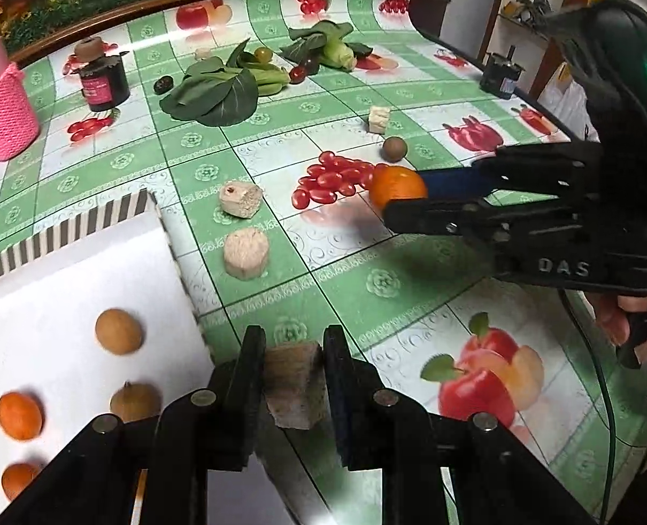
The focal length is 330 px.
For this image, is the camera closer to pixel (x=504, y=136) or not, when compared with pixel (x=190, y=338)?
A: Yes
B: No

B

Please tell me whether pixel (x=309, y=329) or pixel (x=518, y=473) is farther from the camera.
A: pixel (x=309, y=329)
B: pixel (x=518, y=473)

A

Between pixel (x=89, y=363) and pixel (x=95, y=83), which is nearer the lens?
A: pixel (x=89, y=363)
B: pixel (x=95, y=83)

A

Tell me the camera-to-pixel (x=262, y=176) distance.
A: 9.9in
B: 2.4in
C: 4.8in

A

